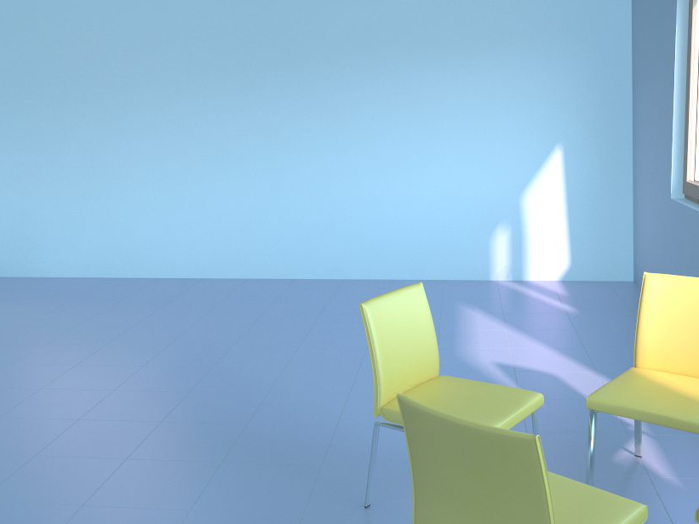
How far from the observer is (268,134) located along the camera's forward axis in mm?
5794

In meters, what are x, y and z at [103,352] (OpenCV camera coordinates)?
(-1.41, 0.52, 4.31)

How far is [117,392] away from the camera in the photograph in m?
3.68

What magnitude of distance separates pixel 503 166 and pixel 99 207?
3276 millimetres

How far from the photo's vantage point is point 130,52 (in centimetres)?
591

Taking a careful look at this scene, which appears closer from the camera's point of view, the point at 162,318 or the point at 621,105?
the point at 162,318

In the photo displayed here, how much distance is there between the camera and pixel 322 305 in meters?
5.14

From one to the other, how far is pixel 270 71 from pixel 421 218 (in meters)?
1.62

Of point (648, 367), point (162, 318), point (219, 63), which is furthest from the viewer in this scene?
point (219, 63)

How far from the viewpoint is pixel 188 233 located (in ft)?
20.0

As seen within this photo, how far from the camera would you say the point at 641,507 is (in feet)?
5.82

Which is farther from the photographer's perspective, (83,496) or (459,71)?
(459,71)

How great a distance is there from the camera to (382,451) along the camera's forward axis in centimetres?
295

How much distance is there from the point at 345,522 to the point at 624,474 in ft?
3.35

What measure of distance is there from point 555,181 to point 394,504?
353 cm

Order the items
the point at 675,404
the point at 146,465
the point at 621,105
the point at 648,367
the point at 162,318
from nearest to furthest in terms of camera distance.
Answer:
1. the point at 675,404
2. the point at 648,367
3. the point at 146,465
4. the point at 162,318
5. the point at 621,105

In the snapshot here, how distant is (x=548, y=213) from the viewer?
18.1ft

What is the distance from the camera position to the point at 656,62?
15.4ft

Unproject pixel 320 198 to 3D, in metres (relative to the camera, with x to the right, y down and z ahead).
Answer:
(-0.22, -0.49, 5.81)

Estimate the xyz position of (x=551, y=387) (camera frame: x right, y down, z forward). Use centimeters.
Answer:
(93, 58, 354)

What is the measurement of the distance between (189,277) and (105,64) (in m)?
1.83

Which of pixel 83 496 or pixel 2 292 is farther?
pixel 2 292

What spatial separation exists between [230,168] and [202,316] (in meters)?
1.43
